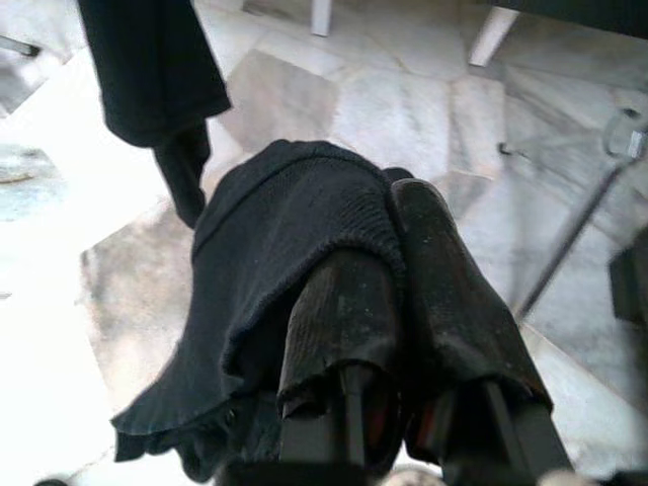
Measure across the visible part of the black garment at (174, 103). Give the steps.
Physical size ≈ 10.8 cm
Edges: (105, 120), (226, 92)
Size in pixels = sqrt((226 - 105)^2 + (120 - 92)^2) = 124 px
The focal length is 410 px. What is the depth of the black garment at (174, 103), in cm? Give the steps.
Distance = focal length * physical size / size in pixels = 410 * 10.8 / 124 = 35.7 cm
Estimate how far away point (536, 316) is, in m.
0.774
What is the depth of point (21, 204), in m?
0.780
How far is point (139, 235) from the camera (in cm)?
76.8
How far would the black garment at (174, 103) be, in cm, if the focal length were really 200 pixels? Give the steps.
Distance = focal length * physical size / size in pixels = 200 * 10.8 / 124 = 17.4 cm
